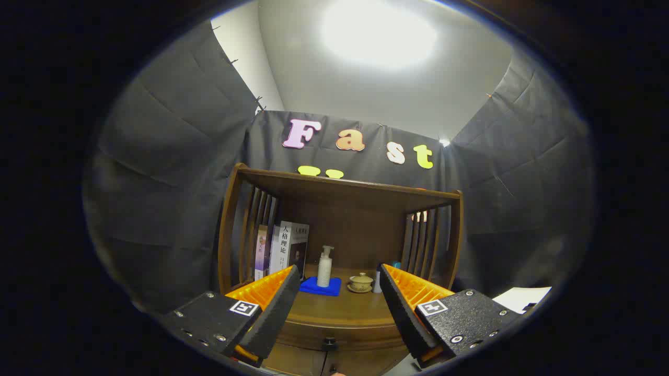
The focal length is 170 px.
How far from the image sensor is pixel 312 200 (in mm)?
621

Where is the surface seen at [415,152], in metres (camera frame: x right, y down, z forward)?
(0.726, -0.459, 1.468)

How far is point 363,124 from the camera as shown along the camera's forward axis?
5.082 feet

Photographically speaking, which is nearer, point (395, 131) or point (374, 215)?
point (374, 215)

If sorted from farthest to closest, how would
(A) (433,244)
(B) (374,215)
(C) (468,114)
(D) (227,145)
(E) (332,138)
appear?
(C) (468,114) > (E) (332,138) > (D) (227,145) > (B) (374,215) > (A) (433,244)

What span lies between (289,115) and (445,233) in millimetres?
1802

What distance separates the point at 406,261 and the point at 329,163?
3.266ft

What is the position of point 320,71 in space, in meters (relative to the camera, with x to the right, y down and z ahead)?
(-0.308, -2.349, 2.099)

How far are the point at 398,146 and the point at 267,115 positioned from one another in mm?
1271

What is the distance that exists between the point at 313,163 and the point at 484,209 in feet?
4.259

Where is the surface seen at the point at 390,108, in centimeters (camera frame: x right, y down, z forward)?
(92.8, -178.2, 262.9)

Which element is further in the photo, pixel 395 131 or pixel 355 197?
pixel 395 131

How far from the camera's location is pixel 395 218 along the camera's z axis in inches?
26.80

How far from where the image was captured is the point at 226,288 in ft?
0.886

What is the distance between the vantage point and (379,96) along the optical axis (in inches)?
96.39

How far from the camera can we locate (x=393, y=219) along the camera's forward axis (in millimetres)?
680

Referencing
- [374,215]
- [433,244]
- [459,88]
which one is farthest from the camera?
[459,88]

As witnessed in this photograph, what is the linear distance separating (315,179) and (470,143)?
1387 millimetres

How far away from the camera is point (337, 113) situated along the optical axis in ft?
9.979

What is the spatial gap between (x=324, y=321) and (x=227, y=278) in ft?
0.831

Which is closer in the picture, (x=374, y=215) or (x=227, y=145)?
(x=374, y=215)

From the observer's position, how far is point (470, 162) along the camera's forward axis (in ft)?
3.329

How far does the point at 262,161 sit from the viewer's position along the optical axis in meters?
1.181
